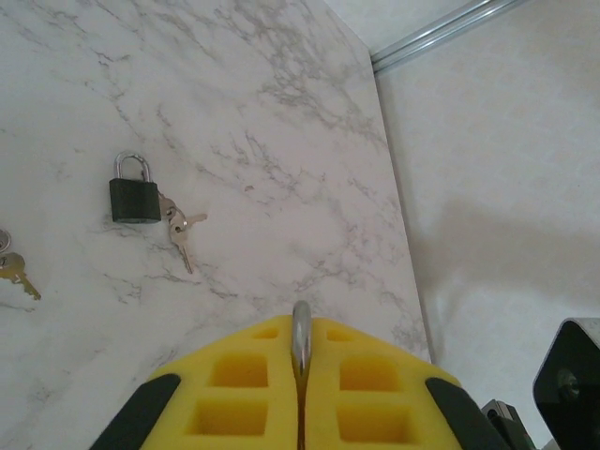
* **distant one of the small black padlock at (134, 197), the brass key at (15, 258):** small black padlock
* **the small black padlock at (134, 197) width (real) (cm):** 3.2
